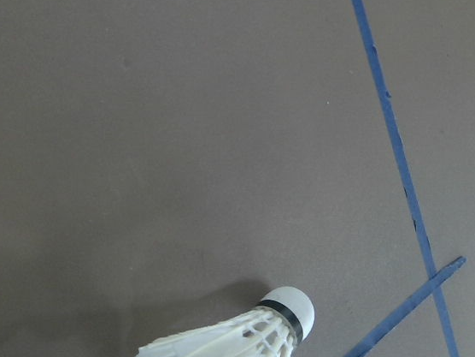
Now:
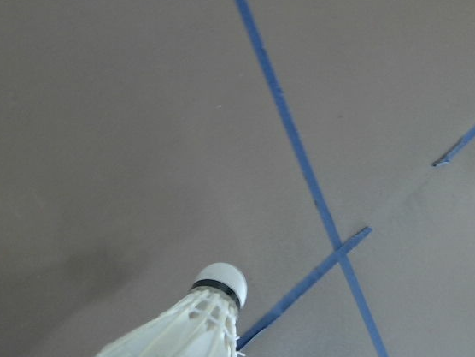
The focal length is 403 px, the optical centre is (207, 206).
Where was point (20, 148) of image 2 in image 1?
[125, 120]
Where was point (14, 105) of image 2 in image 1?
[124, 71]
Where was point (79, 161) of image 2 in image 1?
[183, 143]
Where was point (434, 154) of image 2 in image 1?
out of view
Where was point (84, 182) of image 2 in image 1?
[185, 169]
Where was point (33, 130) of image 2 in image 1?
[141, 102]
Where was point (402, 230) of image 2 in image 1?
out of view
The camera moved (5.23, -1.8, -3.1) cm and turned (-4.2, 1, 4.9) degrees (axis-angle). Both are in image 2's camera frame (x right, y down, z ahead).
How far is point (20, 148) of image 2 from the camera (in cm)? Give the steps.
In image 1: (125, 120)
Lens distortion: small
With the camera's turn undone = (125, 120) rotated by (4.2, -1, -4.9) degrees = (108, 96)
Shift in x = 108 - 20 = 88 px
Pixels from centre = 108 - 207 = -99 px
Depth = (focal length * move right - pixels from centre * move ahead) / shift = (403 * 5.23 - (-99) * (-3.1)) / 88 = (2107.69 - 306.9) / 88 = 1800.79 / 88 = 20.5 cm
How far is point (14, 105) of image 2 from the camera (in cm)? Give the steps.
In image 1: (124, 71)
Lens distortion: small
With the camera's turn undone = (124, 71) rotated by (4.2, -1, -4.9) degrees = (101, 45)
Shift in x = 101 - 14 = 87 px
Pixels from centre = 101 - 207 = -106 px
Depth = (focal length * move right - pixels from centre * move ahead) / shift = (403 * 5.23 - (-106) * (-3.1)) / 87 = (2107.69 - 328.6) / 87 = 1779.09 / 87 = 20.4 cm
